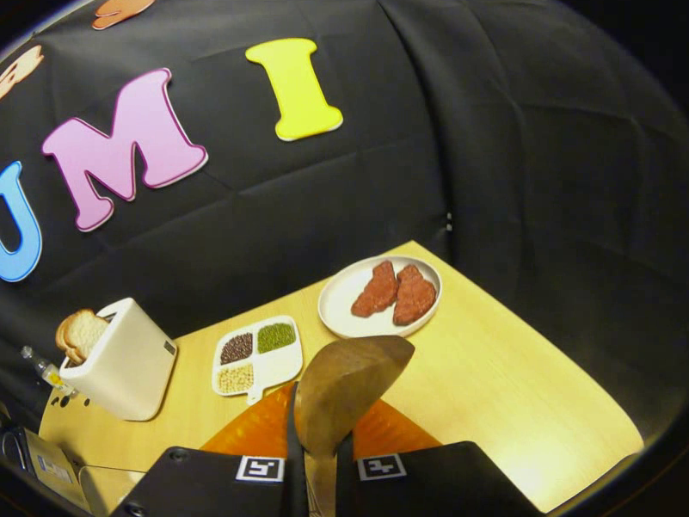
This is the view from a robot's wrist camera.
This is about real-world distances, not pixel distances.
Operator: Can you estimate how far pixel (130, 409) is from pixel (508, 148)? Answer in a sentence.
Robot: My estimate is 1.014 meters.
Operator: Please identify which of pixel (130, 409) and pixel (119, 213) is nearest the camera. Answer in a sentence.
Robot: Pixel (130, 409) is closer to the camera.
Operator: Identify the one closer to the camera: the wooden spoon at (348, 385) or pixel (107, 407). Answer in a sentence.
Robot: The wooden spoon at (348, 385) is nearer.
